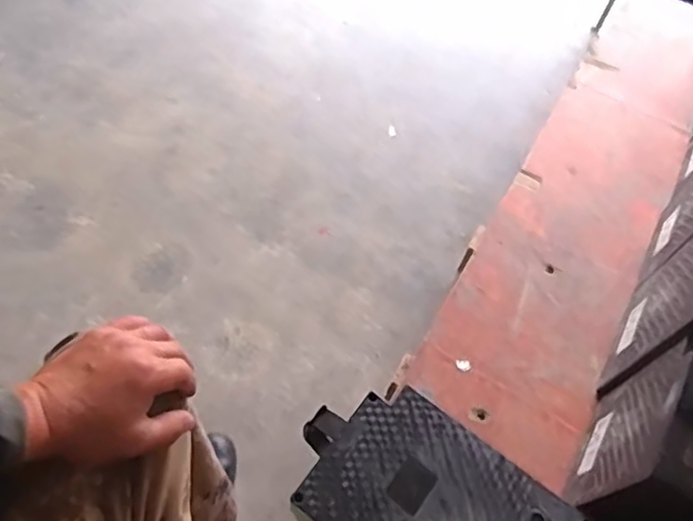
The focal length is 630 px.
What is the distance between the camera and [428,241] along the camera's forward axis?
110.8 centimetres

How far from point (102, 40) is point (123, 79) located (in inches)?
4.64

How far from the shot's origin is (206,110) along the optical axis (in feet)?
3.997

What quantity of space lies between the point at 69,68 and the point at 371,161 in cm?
64.8

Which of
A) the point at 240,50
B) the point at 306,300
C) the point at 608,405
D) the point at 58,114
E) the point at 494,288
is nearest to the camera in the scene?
the point at 608,405

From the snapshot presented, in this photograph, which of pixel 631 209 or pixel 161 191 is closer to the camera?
pixel 631 209

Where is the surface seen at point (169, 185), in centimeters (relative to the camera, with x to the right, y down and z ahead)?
(-32.3, -13.9, 113.4)

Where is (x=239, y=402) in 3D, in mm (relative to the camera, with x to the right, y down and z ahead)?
(-163, 213, 974)

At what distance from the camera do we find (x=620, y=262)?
3.188 feet

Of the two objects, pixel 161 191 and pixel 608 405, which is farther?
pixel 161 191

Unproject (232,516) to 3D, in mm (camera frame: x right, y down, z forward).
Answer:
(-142, 313, 803)

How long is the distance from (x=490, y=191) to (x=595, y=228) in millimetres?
215

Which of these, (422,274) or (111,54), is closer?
(422,274)

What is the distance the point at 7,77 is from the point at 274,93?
540 mm

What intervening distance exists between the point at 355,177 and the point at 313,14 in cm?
45.7

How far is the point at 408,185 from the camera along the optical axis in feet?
3.823

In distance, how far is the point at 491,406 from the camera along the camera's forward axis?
34.51 inches

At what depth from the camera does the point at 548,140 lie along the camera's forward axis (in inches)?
42.78

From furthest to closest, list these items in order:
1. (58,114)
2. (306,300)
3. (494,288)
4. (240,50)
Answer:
(240,50)
(58,114)
(306,300)
(494,288)

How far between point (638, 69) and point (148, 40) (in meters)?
0.995

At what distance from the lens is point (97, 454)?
0.464 metres

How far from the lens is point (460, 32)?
138.8 centimetres

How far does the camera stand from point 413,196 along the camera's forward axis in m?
1.156
